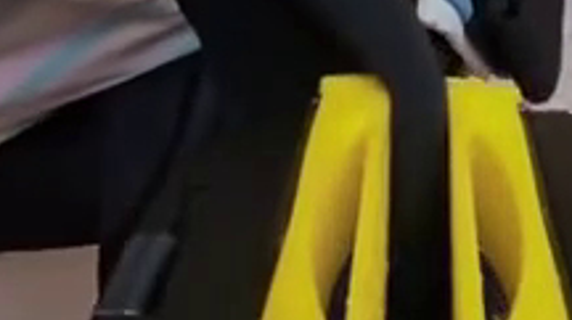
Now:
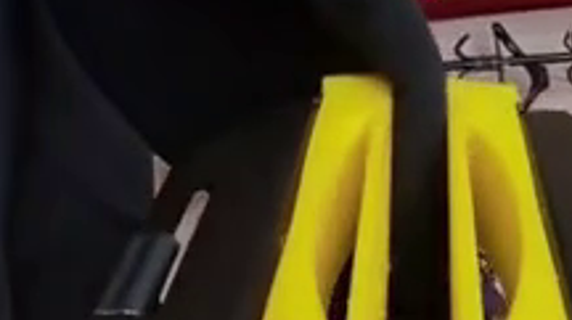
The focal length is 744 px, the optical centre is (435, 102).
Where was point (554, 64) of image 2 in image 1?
out of view
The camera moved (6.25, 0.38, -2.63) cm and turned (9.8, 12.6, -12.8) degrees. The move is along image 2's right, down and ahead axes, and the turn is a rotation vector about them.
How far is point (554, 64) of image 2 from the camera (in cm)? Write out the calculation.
Same point in image 1: out of view, so can't triangulate
Estimated depth ~ 289.9 cm
